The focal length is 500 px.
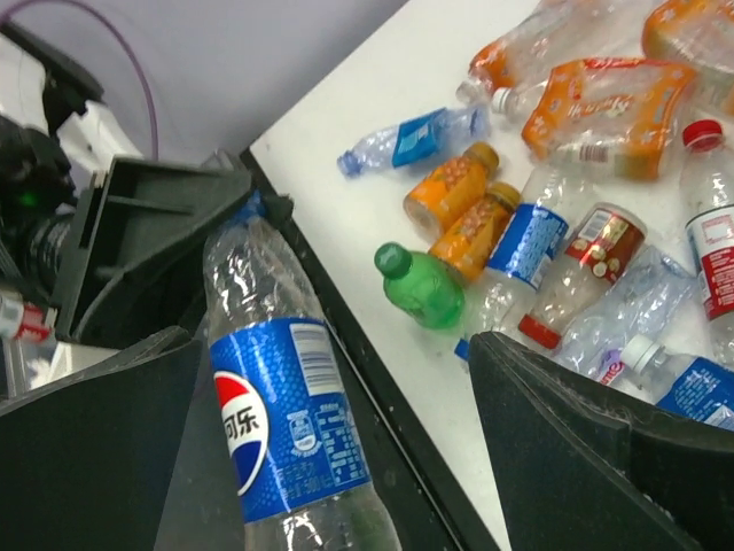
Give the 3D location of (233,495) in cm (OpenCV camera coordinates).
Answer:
(-16.7, 27.3, 60.9)

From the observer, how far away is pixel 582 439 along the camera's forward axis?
0.08 meters

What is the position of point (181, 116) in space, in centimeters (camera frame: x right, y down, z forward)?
(-28.9, -24.7, 75.9)

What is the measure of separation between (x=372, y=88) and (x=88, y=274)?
58.6 centimetres

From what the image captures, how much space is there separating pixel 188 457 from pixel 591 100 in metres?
0.65

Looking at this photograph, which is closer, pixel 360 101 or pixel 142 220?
pixel 142 220

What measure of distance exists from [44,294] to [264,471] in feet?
0.61

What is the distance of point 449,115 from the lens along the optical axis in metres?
0.61

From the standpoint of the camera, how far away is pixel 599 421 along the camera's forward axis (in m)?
0.08

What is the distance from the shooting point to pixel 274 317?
21.9 centimetres

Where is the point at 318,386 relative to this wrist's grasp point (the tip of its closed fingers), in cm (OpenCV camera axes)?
(-1.0, 2.9, 6.0)

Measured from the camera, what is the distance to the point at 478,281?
525mm

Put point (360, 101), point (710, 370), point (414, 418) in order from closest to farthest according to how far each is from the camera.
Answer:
1. point (710, 370)
2. point (414, 418)
3. point (360, 101)

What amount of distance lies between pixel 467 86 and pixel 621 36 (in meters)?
0.17

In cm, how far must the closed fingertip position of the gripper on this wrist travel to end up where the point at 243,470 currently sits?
9.0

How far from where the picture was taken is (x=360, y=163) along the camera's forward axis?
67.9cm

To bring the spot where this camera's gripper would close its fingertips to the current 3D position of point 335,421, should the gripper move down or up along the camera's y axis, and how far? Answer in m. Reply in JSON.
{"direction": "down", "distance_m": 0.043}

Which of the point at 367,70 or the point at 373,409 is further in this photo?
the point at 367,70

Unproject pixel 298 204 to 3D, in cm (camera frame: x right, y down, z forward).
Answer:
(-10.1, -10.3, 72.7)

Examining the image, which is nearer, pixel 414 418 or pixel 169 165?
pixel 169 165

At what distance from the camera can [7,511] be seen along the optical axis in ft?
0.20

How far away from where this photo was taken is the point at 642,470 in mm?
67

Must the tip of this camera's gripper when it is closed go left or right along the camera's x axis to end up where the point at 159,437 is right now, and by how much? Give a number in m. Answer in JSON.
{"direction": "left", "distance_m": 0.039}

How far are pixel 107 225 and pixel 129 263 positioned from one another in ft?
0.07

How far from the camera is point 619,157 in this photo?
49.9 cm

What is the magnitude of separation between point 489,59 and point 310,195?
29.6 cm

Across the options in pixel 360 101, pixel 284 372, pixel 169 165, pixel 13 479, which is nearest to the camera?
pixel 13 479
